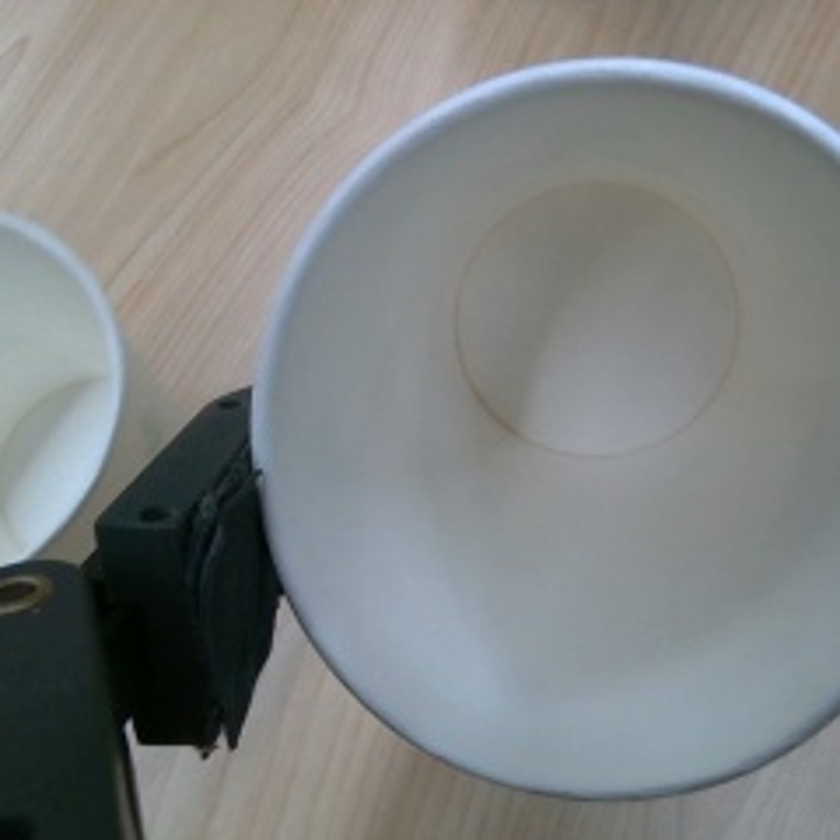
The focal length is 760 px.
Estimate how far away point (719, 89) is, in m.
0.07
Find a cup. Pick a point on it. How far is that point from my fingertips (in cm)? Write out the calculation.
Where the fingertips would meet: at (547, 471), depth ≈ 11.4 cm
Cup: at (614, 425), depth ≈ 13.0 cm
Forward = object depth − fingertip depth = 13.0 − 11.4 = 1.6 cm
Right of the fingertips ≈ 1.3 cm
Down from the fingertips ≈ -0.7 cm
Straight-line distance = √(forward² + right² + down²) = √(1.6² + 1.3² + (-0.7)²) = 2.2 cm
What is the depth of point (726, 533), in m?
0.10
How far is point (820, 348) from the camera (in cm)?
9.5
